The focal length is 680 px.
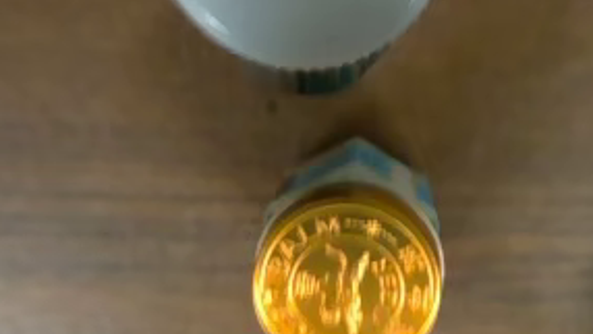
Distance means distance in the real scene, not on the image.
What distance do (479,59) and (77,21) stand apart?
0.340ft

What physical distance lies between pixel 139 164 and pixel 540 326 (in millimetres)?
122

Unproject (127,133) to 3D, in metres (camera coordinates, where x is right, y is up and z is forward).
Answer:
(-0.045, 0.009, 0.188)

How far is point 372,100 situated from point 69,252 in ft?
0.316

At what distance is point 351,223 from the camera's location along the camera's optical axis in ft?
0.437

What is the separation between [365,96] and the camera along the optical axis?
6.98 inches

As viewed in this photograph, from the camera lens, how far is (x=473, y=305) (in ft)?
0.616

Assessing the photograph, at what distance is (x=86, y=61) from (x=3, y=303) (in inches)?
3.04

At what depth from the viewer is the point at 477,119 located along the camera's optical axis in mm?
175

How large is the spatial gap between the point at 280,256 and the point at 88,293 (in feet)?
0.290

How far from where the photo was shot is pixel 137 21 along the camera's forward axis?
180 mm

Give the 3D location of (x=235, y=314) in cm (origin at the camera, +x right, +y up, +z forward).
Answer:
(-1.7, -4.3, 19.7)

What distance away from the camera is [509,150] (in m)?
0.176

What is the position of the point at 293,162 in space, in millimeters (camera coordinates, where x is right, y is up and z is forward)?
(0, 1, 184)

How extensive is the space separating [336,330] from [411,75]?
0.072 m

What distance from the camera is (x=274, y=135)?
18.3 centimetres

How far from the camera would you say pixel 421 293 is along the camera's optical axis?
0.134 meters

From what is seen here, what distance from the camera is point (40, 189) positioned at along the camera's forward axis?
19.5cm
